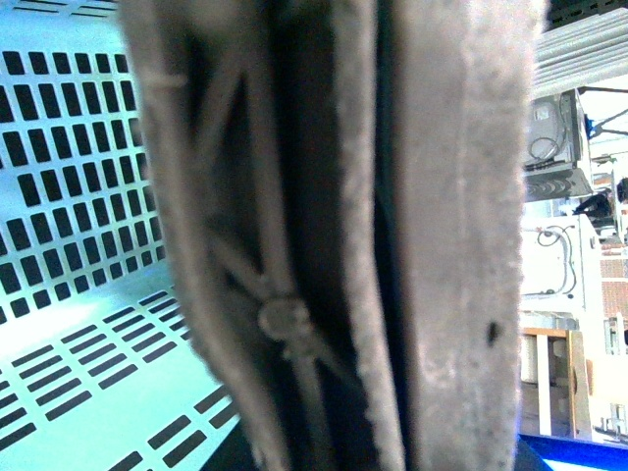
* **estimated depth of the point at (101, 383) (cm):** 23.9
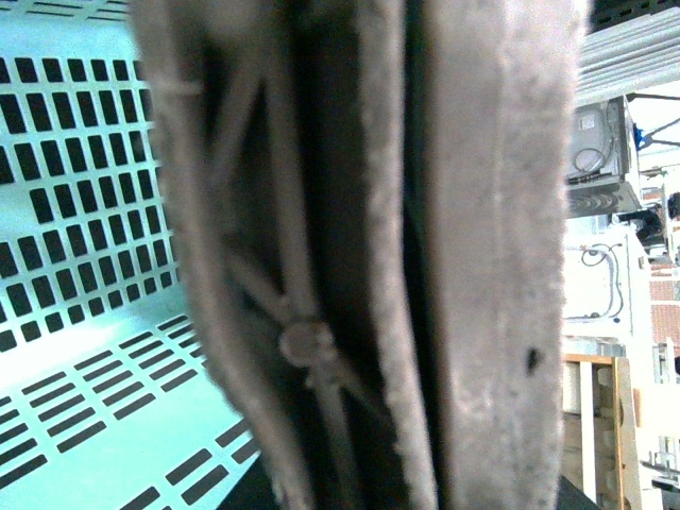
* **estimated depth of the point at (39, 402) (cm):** 24.6
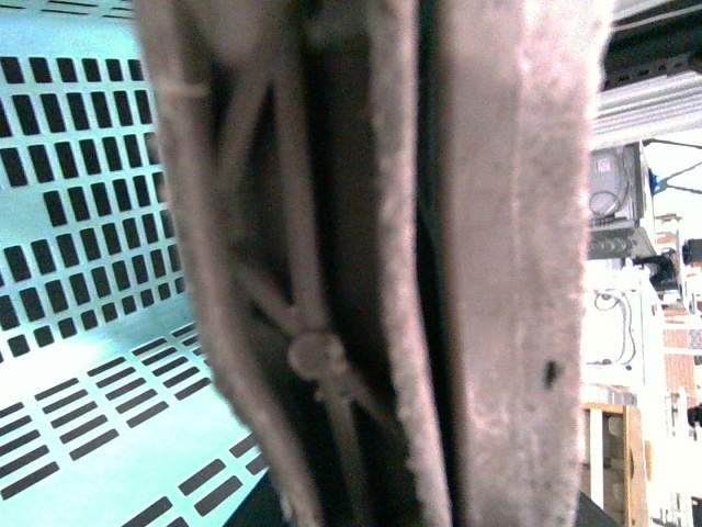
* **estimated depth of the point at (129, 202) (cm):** 28.3
